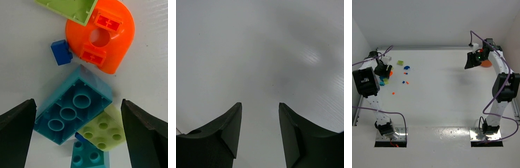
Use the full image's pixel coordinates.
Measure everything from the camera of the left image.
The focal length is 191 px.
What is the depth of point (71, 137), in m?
0.189
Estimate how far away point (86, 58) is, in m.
0.125
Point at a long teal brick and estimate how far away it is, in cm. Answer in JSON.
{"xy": [72, 109], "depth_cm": 14.0}
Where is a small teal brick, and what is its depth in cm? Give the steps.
Location: (89, 159)
Edges: (71, 161), (109, 161)
Span in pixels = 109 − 71 = 38 px
True span ≈ 3.4 cm
Distance from the camera = focal length × true span / span in pixels = 191 × 3.4 / 38 = 17.1 cm
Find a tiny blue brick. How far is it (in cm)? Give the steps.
Location: (61, 52)
Edges: (57, 41), (66, 63)
Span in pixels = √((66 − 57)² + (63 − 41)²) = 24 px
True span ≈ 1.7 cm
Distance from the camera = focal length × true span / span in pixels = 191 × 1.7 / 24 = 13.5 cm
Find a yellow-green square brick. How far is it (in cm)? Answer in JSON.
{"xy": [106, 133], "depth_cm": 15.5}
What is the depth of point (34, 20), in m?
0.131
